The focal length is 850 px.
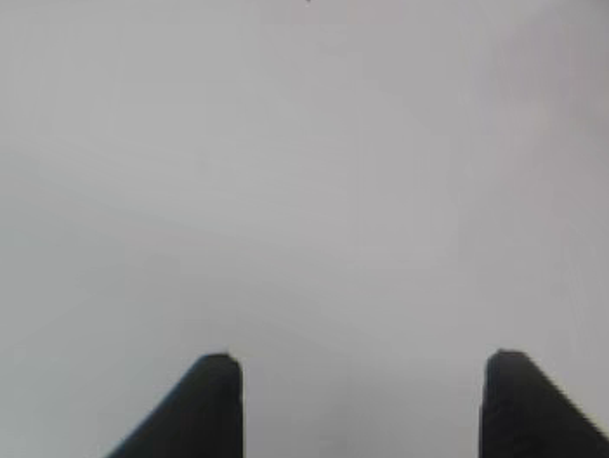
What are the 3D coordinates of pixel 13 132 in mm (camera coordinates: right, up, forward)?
(-123, 41, 369)

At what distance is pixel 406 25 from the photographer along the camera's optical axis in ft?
1.259

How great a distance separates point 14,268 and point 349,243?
0.471ft

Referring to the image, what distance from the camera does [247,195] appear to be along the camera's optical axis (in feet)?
1.244

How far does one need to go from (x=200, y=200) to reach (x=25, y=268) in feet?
0.256

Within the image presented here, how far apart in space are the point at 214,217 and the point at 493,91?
140 mm

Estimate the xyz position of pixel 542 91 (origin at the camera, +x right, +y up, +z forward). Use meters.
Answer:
(0.111, 0.064, 0.391)

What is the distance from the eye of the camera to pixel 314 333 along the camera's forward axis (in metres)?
0.384

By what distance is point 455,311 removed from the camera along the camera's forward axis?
0.390 metres

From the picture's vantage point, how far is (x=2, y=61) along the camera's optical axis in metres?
0.368

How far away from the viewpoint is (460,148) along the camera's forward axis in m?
0.388

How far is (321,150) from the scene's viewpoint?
0.382 m

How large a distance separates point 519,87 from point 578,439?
31.8cm

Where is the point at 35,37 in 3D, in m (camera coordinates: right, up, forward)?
(-0.114, 0.082, 0.369)

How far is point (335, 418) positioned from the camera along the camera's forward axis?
0.386 metres

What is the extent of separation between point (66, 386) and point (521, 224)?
0.213 meters

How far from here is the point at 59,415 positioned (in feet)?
1.228

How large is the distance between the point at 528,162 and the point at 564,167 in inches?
0.70
